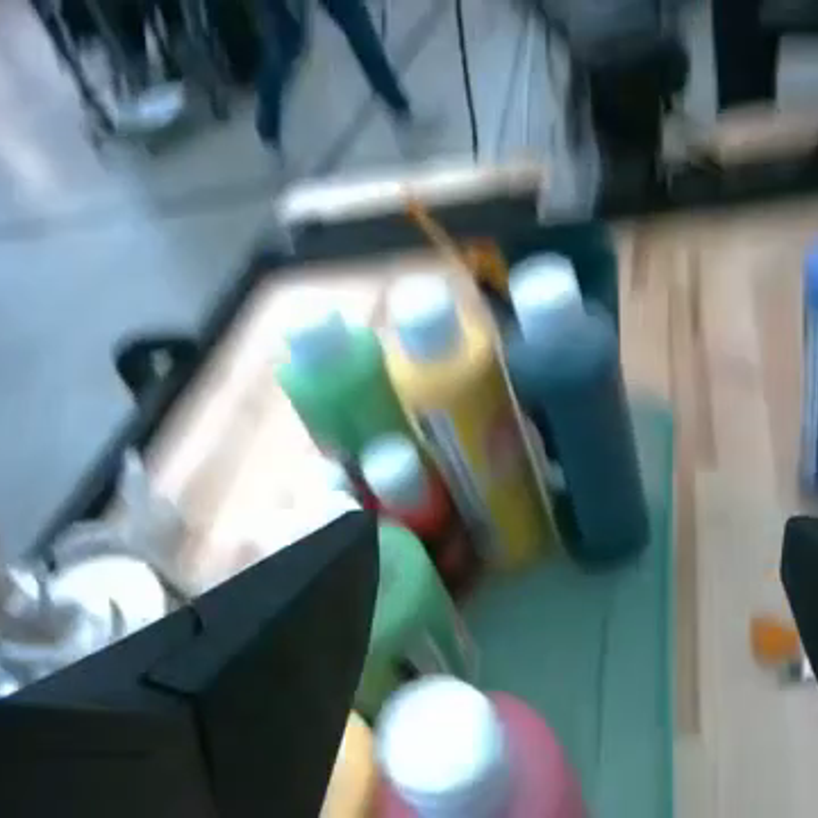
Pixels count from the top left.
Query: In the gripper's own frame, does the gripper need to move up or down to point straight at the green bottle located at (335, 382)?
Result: It's down in the gripper's frame.
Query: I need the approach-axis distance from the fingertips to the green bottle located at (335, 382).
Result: About 227 millimetres, forward only.
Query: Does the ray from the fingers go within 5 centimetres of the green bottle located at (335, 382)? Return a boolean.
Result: false
